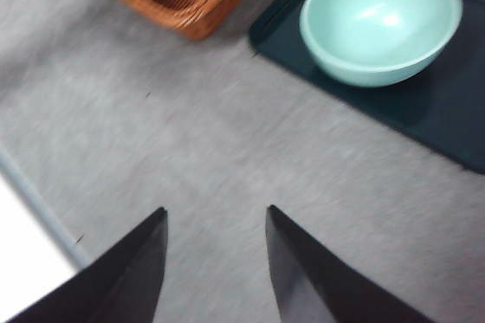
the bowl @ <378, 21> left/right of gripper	right
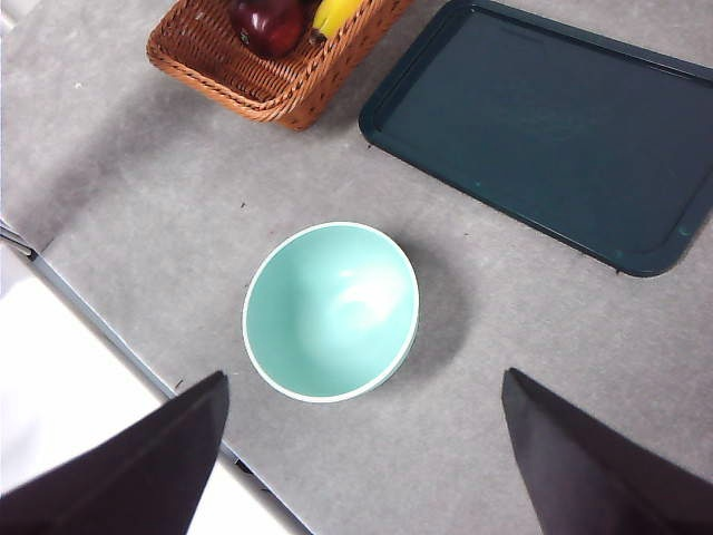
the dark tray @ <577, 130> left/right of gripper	right
